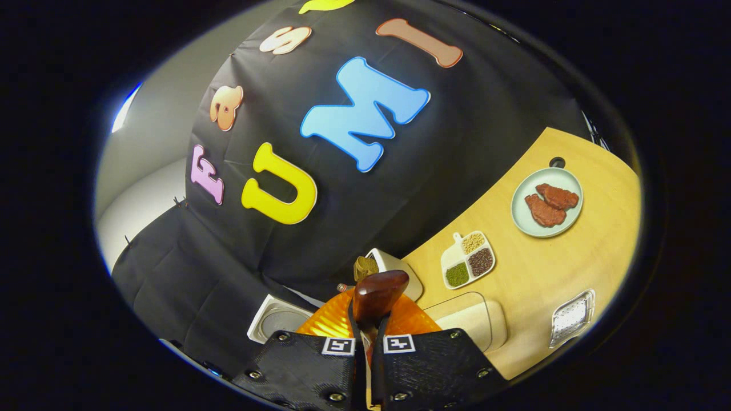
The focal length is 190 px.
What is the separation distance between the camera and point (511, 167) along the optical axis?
455 millimetres

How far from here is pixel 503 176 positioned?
46.1cm

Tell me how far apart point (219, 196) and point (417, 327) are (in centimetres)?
95.7

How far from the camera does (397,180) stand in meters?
0.55

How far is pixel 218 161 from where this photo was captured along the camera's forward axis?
59.6 centimetres

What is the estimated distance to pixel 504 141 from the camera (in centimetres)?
41.6

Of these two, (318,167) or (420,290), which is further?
(318,167)

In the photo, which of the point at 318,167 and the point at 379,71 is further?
the point at 318,167

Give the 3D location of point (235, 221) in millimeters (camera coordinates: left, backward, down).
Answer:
(627, -714, 67)

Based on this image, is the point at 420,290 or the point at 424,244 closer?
the point at 420,290

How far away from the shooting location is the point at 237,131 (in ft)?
1.72

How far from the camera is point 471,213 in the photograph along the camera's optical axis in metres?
0.53

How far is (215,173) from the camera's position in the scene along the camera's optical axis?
0.62 metres

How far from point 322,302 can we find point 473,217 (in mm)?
851

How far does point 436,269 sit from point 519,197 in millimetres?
350

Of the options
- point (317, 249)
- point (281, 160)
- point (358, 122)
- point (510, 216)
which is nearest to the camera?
point (510, 216)

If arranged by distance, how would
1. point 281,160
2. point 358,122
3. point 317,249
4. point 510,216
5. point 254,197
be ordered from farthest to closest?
1. point 317,249
2. point 254,197
3. point 281,160
4. point 358,122
5. point 510,216

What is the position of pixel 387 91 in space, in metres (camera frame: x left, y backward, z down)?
(-0.059, -0.410, -0.372)

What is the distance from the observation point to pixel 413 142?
1.582 ft

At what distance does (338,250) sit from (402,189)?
38.6 cm

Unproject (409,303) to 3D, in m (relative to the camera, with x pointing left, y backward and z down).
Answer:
(-0.029, -0.103, 0.071)

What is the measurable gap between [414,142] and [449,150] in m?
0.11

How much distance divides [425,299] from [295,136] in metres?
0.70
